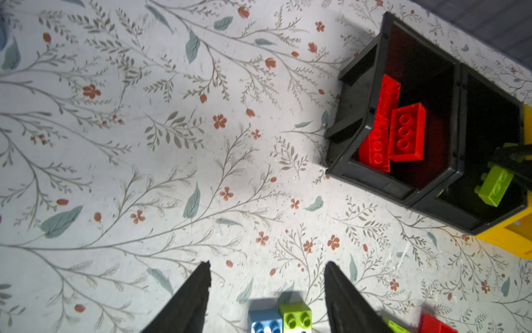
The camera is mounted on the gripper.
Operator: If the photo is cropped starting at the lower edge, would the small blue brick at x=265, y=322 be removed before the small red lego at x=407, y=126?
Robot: Yes.
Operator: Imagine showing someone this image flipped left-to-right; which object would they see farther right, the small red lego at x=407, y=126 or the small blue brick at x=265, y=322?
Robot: The small blue brick.
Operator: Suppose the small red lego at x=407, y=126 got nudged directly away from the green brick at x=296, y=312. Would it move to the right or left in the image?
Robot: Right.
